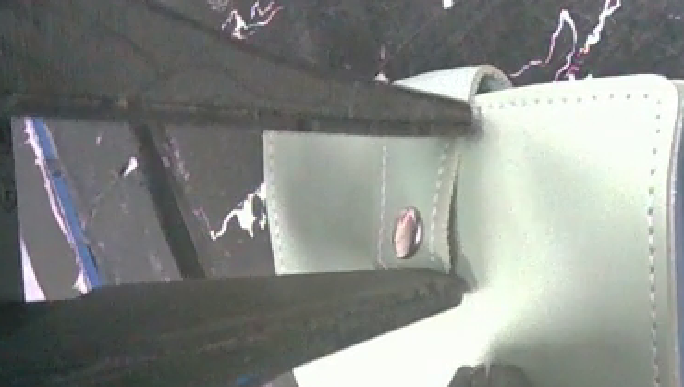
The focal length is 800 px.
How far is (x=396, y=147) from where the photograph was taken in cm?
15.6

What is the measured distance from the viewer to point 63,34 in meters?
0.099

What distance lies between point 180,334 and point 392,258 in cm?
5.6

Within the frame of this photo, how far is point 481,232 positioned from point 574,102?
0.029 metres

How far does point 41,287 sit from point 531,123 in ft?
1.012

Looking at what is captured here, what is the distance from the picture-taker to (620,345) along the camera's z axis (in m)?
0.121

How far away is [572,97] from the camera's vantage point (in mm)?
127

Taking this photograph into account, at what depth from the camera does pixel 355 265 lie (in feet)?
0.559

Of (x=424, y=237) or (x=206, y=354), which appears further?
(x=424, y=237)

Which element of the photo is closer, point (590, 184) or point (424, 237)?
point (590, 184)

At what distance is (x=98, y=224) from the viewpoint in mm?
338

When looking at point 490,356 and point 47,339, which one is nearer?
point 47,339

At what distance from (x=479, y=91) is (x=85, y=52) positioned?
7.7 cm

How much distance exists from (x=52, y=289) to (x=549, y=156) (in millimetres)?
298

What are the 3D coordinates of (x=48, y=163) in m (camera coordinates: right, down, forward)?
(-0.118, -0.011, 0.364)

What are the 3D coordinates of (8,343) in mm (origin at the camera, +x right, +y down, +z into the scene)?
(-42, 20, 113)

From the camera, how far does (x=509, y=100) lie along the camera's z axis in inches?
5.40

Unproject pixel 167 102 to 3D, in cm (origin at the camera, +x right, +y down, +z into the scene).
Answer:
(-2.1, -1.1, 10.7)

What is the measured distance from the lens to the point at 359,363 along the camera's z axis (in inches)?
6.95

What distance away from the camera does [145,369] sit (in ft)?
0.351
